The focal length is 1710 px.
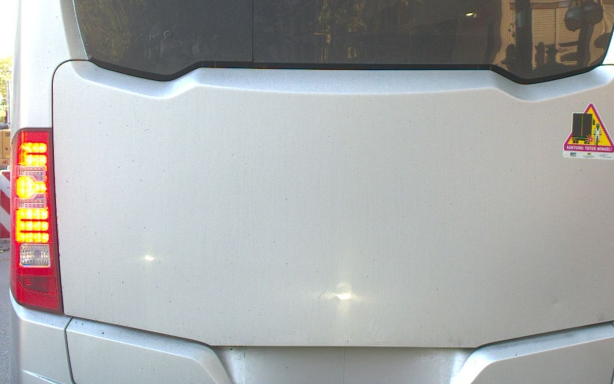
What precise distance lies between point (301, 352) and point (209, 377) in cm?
35

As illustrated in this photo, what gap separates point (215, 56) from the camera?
6211 millimetres

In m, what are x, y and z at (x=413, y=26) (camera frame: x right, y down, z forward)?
(0.39, -0.60, 6.28)

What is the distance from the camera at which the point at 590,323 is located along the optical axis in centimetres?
633

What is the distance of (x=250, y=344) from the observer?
626 centimetres

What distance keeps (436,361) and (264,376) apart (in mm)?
636

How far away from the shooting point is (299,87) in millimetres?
6249

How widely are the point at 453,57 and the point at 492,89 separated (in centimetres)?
19

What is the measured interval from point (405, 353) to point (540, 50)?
3.95 feet

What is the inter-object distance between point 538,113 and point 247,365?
1414 mm

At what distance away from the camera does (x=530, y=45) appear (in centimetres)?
627

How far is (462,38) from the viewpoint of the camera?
6.29 metres

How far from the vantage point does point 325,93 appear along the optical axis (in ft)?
20.6

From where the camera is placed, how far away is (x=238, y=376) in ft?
20.6

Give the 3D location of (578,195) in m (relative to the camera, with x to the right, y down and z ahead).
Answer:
(0.99, 0.01, 6.32)

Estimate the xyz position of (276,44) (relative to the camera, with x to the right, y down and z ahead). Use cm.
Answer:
(-11, -54, 626)

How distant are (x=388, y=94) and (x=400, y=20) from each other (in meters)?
0.27

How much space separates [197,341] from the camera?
6312 mm
